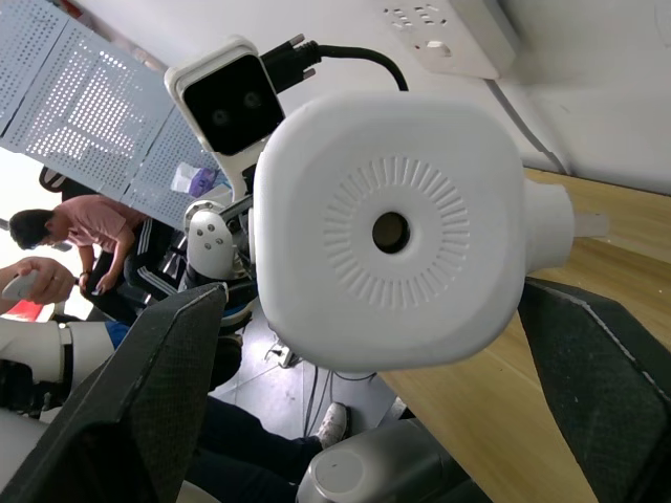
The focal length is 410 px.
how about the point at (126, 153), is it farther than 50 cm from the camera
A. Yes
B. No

A

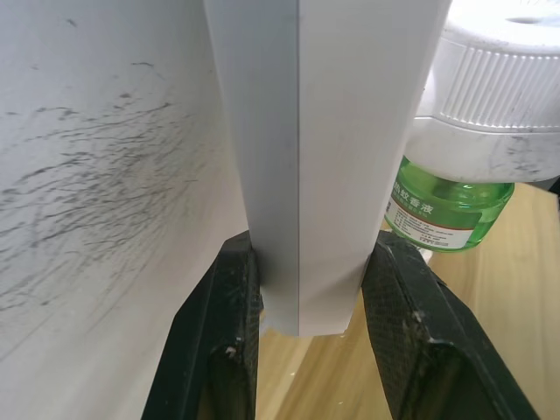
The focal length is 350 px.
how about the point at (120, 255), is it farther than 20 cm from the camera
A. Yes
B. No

B

